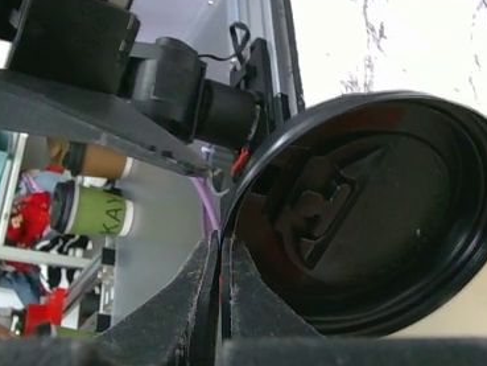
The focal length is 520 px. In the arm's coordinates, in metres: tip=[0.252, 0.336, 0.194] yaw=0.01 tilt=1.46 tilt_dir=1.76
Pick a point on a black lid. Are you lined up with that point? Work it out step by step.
Black lid: pixel (370, 209)
Where the gripper would land, going straight down: (307, 265)
Gap right in the image ≈ 0.018 m
Gap up in the image ≈ 0.015 m
Image right, in the arm's axes = (cos(yaw), sin(yaw)) = (cos(0.01), sin(0.01)) = (1.000, 0.010)
Image up, in the arm's axes = (-sin(yaw), cos(yaw)) = (-0.010, 1.000)
Move = gap right × image right + gap up × image up = 0.018 × (1.000, 0.010) + 0.015 × (-0.010, 1.000) = (0.018, 0.015) m
Target = tip + move = (0.252, 0.336) + (0.018, 0.015) = (0.270, 0.351) m
Distance to move = √(0.018² + 0.015²) = 0.023 m
Lined up (within 0.02 m)? 0.023 ≥ 0.02, so no
